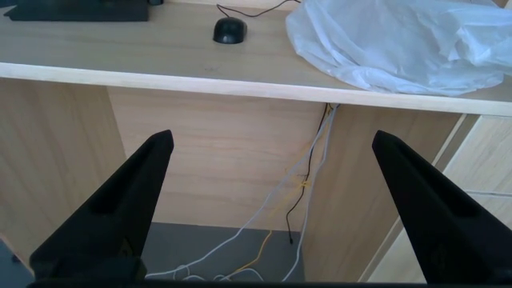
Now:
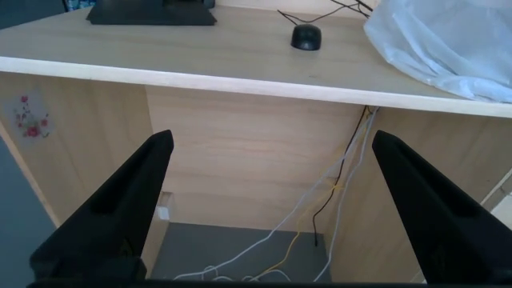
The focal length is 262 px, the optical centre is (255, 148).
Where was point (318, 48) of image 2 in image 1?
[240, 41]
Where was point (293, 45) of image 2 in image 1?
[214, 39]
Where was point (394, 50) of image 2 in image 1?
[304, 42]
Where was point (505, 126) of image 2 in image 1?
[428, 120]
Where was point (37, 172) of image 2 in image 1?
out of view
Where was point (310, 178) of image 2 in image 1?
[278, 176]
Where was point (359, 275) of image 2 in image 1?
[323, 273]
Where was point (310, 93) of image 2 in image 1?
[202, 85]
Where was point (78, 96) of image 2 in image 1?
[15, 92]
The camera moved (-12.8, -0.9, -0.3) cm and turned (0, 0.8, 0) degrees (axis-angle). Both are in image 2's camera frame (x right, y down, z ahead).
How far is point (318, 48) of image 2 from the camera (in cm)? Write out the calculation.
Same point in image 1: (240, 41)
Lens distortion: small
Corrected for the turn = (240, 41) rotated by (0, -0.8, 0) degrees = (236, 41)
Disparity in x = 236 − 318 = -82 px
Pixels from centre = 236 − 255 = -19 px
Depth = (focal length × move right − pixels from centre × move ahead) / disparity = (262 × (-12.8) − (-19) × (-0.3)) / (-82) = (-3353.6 − 5.7) / (-82) = -3359.3 / (-82) = 41.0 cm
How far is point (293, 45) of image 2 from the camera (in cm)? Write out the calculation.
Same point in image 1: (214, 39)
Lens distortion: small
Corrected for the turn = (214, 39) rotated by (0, -0.8, 0) degrees = (210, 39)
Disparity in x = 210 − 293 = -83 px
Pixels from centre = 210 − 255 = -45 px
Depth = (focal length × move right − pixels from centre × move ahead) / disparity = (262 × (-12.8) − (-45) × (-0.3)) / (-83) = (-3353.6 − 13.5) / (-83) = -3367.1 / (-83) = 40.6 cm
